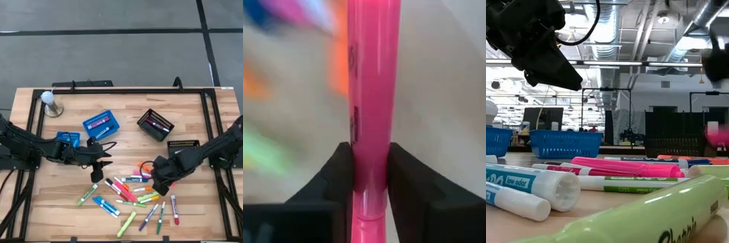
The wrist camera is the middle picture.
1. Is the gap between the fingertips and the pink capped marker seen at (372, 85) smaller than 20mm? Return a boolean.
false
